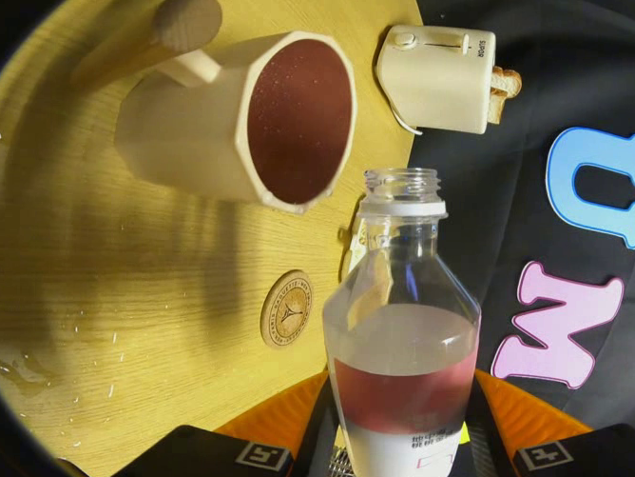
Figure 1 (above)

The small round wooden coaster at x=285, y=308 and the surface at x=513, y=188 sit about 58.4 cm from each other.
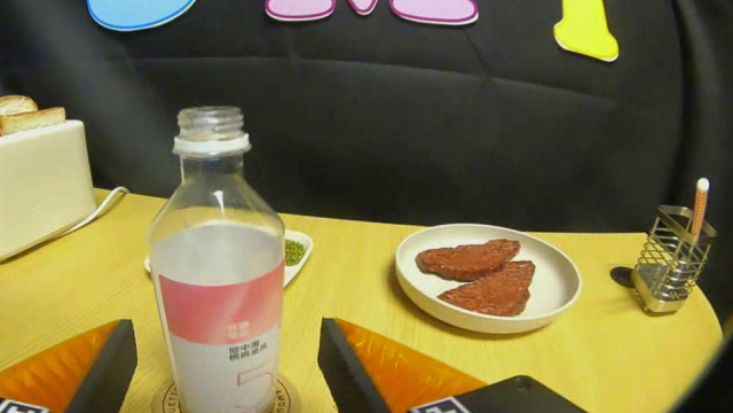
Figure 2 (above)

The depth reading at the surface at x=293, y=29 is 49.7 cm.
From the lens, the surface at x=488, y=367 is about 24.4 cm away.
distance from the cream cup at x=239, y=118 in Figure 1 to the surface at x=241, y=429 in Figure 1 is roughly 11.4 cm
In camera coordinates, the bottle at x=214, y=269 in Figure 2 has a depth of 11.6 cm.
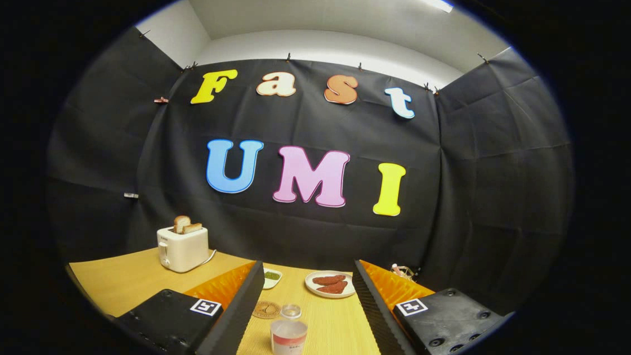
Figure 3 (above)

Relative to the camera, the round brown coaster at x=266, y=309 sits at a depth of 32.3 cm.
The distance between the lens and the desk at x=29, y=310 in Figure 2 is 23.1 cm.
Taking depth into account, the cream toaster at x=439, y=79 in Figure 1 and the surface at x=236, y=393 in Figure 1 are 47.0 cm apart.
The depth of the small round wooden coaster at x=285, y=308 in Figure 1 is 30.8 cm.
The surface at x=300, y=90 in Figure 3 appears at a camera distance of 90.1 cm.
